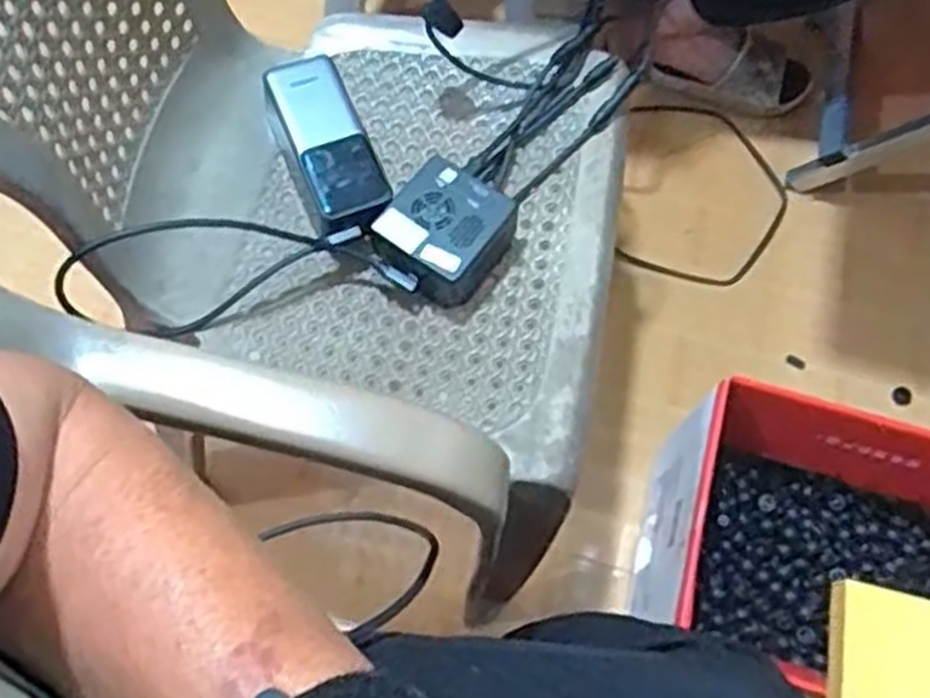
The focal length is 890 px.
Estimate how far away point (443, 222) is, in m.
0.598
